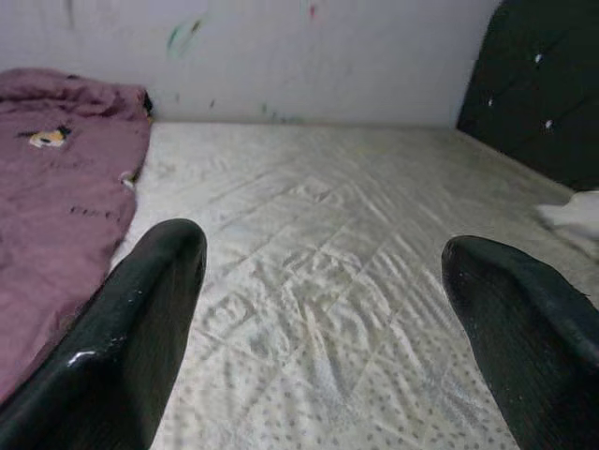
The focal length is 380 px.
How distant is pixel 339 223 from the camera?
869 mm

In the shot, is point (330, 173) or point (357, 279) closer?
point (357, 279)

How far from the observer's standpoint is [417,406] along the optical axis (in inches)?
19.53

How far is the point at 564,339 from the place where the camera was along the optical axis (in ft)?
0.20

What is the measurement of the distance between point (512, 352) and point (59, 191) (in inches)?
36.18

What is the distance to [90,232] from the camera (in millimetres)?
699

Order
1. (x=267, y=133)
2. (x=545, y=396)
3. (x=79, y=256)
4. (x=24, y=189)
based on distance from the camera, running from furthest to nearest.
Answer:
1. (x=267, y=133)
2. (x=24, y=189)
3. (x=79, y=256)
4. (x=545, y=396)

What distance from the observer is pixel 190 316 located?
95mm

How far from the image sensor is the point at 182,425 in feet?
1.47

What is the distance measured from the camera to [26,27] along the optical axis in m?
1.10

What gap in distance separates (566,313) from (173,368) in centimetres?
7.7

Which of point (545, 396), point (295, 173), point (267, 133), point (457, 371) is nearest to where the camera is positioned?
point (545, 396)

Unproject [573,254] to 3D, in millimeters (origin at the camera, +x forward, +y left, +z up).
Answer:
(889, -647, -73)

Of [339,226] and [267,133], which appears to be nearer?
[339,226]

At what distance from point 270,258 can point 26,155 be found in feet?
2.23

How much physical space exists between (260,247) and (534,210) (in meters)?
0.81

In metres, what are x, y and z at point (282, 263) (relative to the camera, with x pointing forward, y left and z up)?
(0.722, 0.033, -0.076)

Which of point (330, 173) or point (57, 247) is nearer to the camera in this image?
point (57, 247)

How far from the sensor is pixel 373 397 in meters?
0.50

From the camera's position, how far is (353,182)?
1076mm

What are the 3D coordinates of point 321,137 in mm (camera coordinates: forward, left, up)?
(1375, -79, 312)

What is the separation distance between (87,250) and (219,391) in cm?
35.2

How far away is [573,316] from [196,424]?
0.47 metres
